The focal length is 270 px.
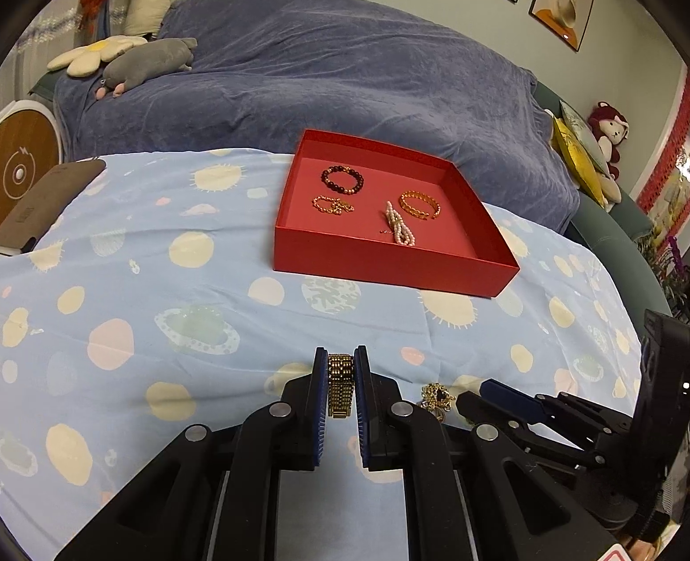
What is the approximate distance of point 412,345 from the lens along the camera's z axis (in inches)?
8.49

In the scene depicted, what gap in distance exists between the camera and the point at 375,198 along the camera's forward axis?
35.0cm

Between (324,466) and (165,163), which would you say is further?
(165,163)

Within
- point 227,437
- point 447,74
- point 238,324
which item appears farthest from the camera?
point 447,74

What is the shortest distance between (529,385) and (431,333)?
12.3cm

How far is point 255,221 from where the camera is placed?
269 mm

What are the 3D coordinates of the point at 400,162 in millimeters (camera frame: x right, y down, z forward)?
(87, -184, 397)

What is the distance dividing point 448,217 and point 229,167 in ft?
1.016

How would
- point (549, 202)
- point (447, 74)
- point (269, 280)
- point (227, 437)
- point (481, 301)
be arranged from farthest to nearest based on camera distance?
point (447, 74)
point (549, 202)
point (481, 301)
point (269, 280)
point (227, 437)

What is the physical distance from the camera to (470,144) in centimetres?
78.1

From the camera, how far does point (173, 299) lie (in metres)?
0.189

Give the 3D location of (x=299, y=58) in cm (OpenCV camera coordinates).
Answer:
(-17.9, -89.3, 83.2)

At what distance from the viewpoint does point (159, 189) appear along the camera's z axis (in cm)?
27.3

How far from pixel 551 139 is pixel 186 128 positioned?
5.503ft

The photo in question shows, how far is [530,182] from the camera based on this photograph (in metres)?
0.834

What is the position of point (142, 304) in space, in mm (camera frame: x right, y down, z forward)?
(-163, 18, 178)

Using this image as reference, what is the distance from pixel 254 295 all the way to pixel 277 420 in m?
0.155

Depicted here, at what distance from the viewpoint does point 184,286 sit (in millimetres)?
200

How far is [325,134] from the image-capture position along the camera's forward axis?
1.185 feet

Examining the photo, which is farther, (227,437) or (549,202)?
(549,202)

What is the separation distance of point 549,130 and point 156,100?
5.862 ft

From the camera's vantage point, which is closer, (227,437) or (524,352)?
(227,437)

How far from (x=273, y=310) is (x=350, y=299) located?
0.217ft
